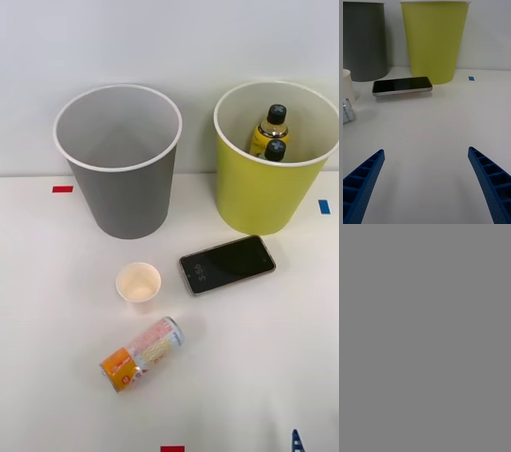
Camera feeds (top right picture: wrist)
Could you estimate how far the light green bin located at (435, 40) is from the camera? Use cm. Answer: Looks like 38.3 centimetres.
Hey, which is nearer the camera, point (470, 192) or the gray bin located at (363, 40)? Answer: Point (470, 192), it seems.
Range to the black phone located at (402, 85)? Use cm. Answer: Around 38.5 centimetres.
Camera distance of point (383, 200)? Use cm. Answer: Looks like 18.7 centimetres.
